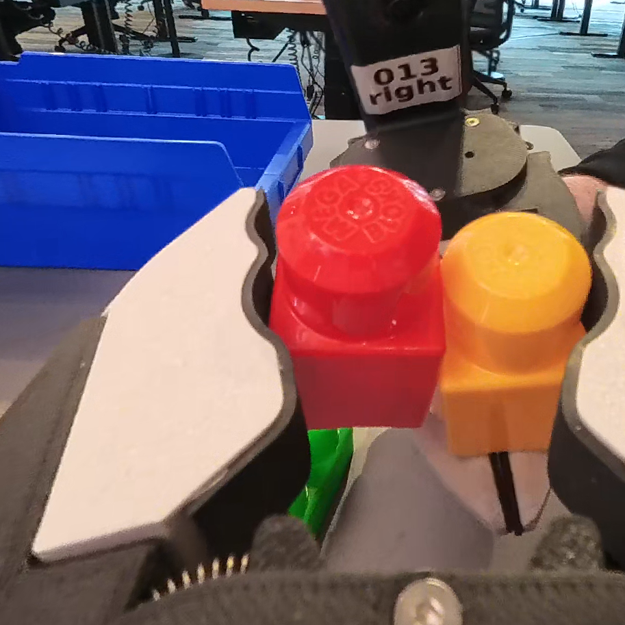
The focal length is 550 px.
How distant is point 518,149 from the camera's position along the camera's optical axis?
184mm

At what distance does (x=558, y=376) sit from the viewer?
0.10m

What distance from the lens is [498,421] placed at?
0.11m

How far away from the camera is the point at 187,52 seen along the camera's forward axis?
4.33 metres

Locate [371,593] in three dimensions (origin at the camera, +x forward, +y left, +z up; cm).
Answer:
(5.5, -0.6, -2.5)

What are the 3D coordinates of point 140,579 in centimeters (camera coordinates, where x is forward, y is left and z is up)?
(6.5, 1.6, -2.6)

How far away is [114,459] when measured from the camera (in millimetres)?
76

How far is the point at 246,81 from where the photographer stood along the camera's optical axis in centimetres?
51.2

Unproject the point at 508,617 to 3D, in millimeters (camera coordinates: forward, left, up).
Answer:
(51, -18, -27)

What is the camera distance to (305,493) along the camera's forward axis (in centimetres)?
23.2

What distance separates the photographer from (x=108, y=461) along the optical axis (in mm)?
76

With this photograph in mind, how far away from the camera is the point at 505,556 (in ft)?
0.74
